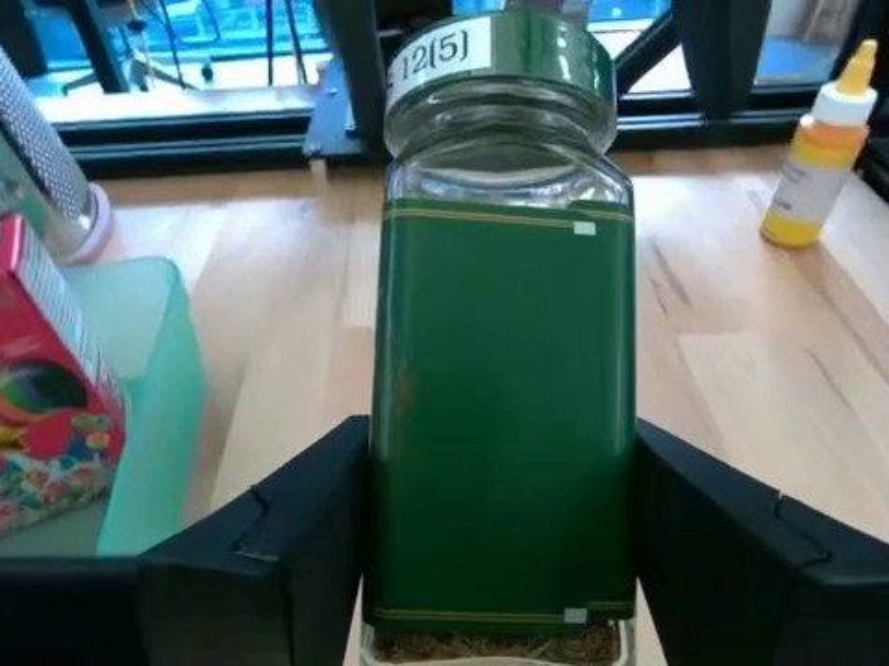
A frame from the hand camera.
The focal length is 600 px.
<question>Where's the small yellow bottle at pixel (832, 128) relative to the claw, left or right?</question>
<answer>Right.</answer>
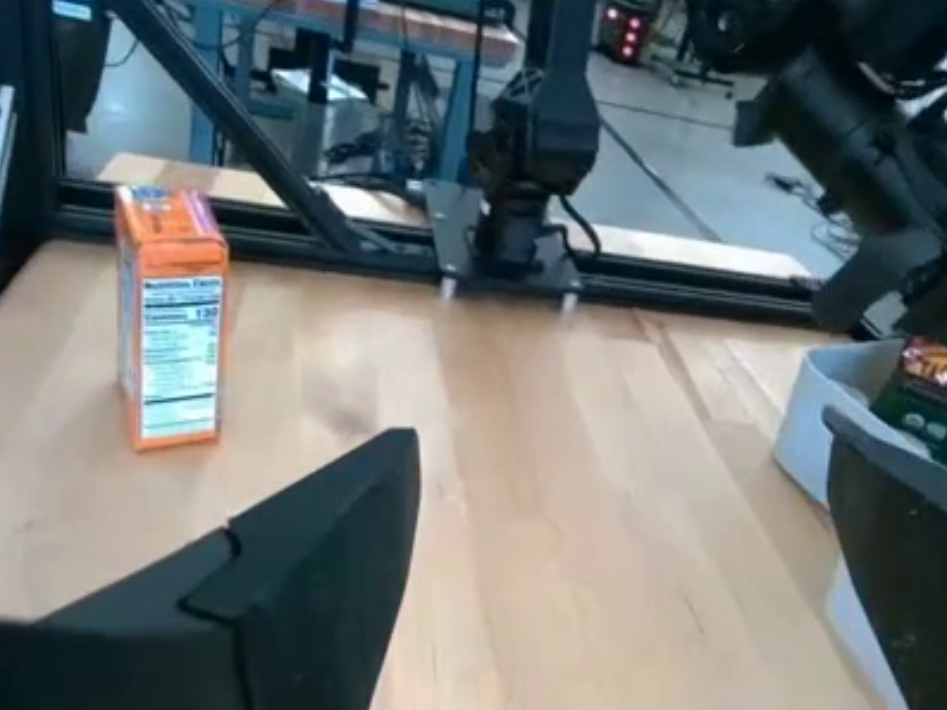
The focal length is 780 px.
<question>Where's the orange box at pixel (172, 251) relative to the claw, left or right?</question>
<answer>Left.</answer>
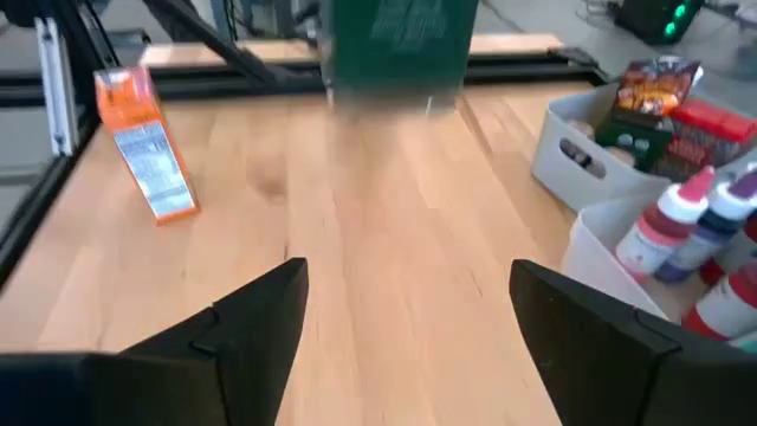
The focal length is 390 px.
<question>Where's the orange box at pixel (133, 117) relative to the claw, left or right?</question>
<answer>Left.</answer>
